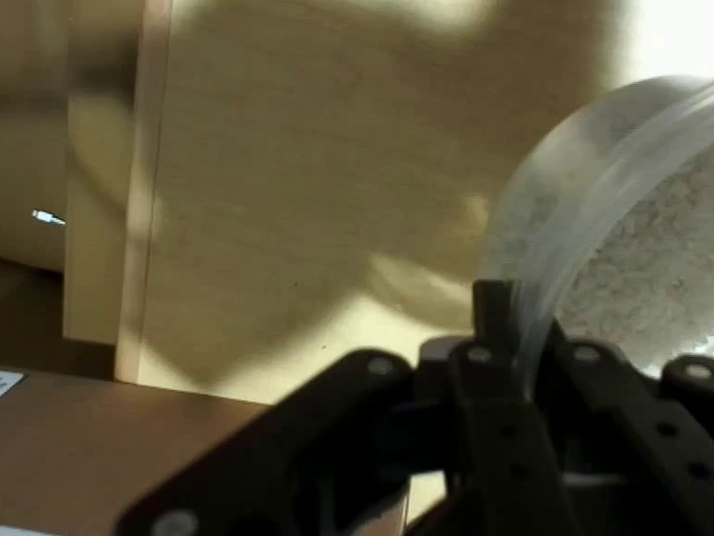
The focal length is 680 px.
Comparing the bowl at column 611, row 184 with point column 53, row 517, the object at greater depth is point column 53, row 517.
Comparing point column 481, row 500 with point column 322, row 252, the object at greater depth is point column 322, row 252.
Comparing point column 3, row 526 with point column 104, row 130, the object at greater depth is point column 104, row 130.
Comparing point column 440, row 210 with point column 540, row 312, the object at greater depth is point column 440, row 210.
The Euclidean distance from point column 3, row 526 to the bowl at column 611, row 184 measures 34.5 cm.
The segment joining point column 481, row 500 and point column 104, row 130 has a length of 47.9 cm.
